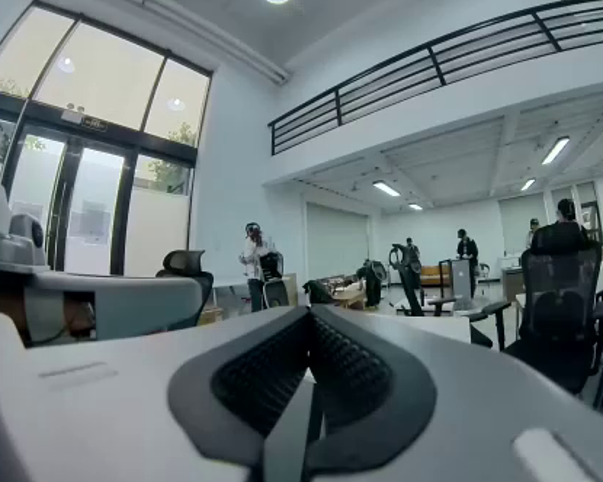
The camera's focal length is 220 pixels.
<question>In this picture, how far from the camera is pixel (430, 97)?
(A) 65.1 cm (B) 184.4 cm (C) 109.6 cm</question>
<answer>B</answer>
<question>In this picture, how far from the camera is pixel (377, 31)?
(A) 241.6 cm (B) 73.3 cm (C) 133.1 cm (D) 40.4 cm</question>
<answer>A</answer>
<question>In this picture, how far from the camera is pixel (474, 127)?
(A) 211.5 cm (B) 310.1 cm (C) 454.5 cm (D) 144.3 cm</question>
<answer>A</answer>
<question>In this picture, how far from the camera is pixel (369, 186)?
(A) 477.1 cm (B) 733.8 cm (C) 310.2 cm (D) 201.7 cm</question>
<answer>A</answer>
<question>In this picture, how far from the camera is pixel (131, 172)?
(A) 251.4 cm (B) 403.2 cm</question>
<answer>A</answer>
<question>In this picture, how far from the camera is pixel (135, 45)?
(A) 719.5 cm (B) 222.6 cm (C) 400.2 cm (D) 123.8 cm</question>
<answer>B</answer>
